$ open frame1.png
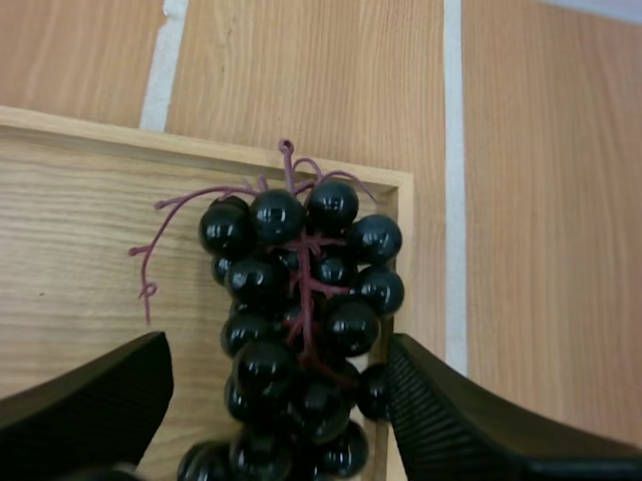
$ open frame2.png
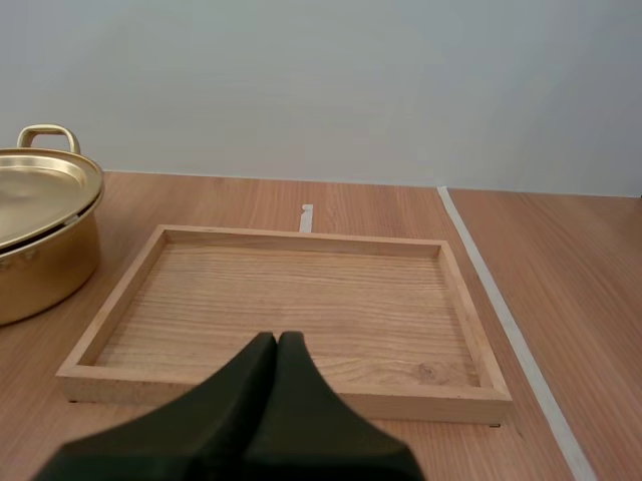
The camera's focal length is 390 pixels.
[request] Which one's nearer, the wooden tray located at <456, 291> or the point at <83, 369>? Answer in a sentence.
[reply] The point at <83, 369> is in front.
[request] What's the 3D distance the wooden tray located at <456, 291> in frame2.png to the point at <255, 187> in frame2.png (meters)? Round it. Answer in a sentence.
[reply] That's roughly 0.27 metres.
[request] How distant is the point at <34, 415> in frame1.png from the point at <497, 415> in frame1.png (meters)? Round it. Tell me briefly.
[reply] Roughly 0.08 metres in a straight line.
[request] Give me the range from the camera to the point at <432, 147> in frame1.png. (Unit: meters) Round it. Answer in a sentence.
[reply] Its depth is about 0.22 metres.
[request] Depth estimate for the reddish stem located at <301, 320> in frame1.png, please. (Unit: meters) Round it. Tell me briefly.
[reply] Around 0.14 metres.
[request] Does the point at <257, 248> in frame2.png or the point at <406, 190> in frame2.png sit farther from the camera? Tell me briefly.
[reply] Farther: the point at <406, 190> in frame2.png
